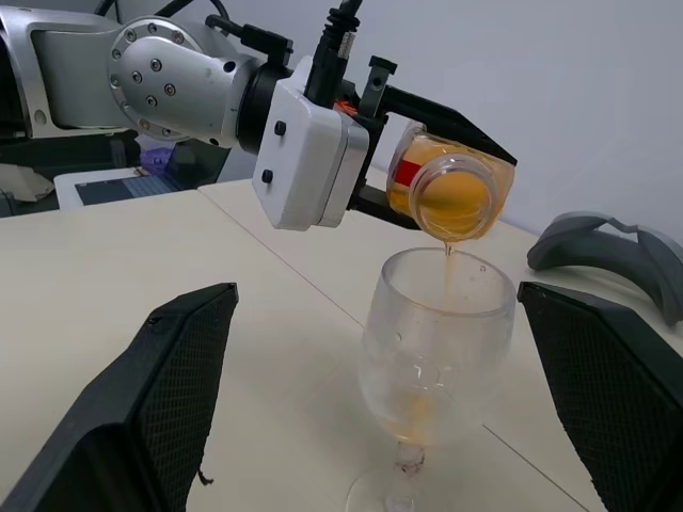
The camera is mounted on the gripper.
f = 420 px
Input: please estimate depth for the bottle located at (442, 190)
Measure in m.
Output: around 0.184m
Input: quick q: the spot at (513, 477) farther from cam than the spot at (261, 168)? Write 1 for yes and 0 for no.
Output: 1
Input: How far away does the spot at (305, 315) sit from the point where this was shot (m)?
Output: around 0.426m
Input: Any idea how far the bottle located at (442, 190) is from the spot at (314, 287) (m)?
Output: around 0.304m
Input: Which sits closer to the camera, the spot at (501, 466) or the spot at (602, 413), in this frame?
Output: the spot at (602, 413)
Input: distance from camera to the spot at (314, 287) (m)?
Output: around 0.473m
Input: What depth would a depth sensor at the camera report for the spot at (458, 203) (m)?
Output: around 0.184m
